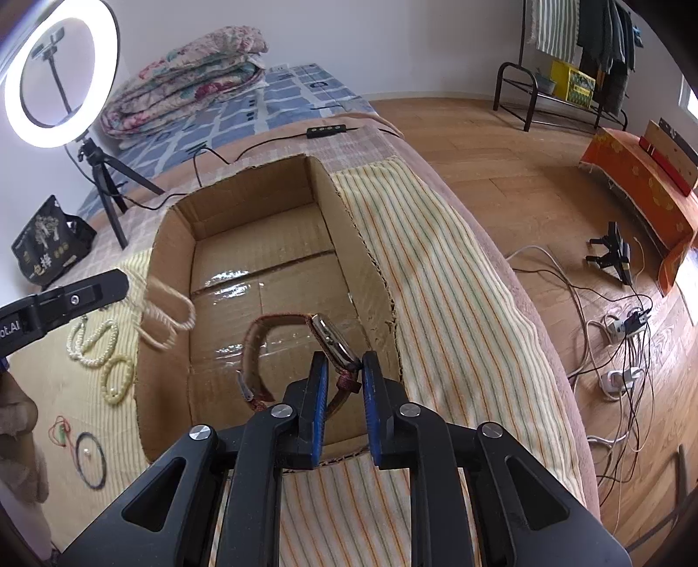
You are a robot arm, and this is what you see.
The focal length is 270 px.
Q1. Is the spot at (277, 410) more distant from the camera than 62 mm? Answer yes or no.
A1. Yes

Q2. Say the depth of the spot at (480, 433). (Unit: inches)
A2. 2.5 in

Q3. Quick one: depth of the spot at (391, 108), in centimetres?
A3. 124.1 cm

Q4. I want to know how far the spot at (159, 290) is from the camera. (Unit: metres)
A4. 0.193 m

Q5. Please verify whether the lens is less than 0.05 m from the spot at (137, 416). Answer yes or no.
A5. No

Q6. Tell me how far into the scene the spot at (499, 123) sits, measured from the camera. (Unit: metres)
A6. 1.106 m

